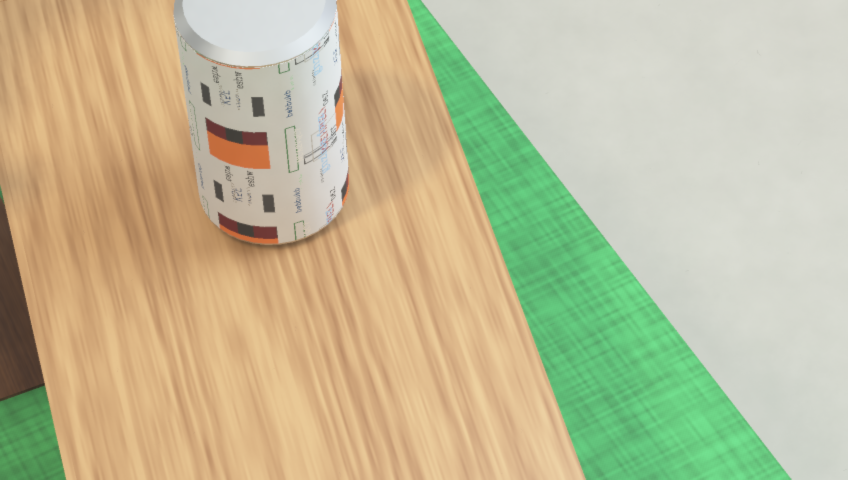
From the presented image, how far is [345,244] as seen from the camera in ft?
3.727

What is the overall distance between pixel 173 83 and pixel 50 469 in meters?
0.218

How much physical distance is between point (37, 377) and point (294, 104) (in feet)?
1.046

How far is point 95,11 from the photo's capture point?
1.226 m

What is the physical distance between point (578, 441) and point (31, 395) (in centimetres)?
27.5

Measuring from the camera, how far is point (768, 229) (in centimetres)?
232.6

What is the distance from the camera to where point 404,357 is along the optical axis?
1097 millimetres

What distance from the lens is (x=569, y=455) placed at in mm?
1065

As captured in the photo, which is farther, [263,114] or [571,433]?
[571,433]

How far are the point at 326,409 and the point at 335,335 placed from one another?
0.038 meters

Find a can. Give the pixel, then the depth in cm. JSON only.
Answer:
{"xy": [265, 114], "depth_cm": 106.5}

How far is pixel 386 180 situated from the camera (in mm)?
1158

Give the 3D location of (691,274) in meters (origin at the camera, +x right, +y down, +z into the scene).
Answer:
(0.234, 0.030, 2.297)

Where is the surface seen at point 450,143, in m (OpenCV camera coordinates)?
(0.012, -0.043, 1.170)

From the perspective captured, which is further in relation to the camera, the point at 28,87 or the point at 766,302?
the point at 766,302

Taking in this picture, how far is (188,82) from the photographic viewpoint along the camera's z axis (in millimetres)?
1075

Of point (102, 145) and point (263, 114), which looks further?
point (102, 145)

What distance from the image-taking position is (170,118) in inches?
46.60
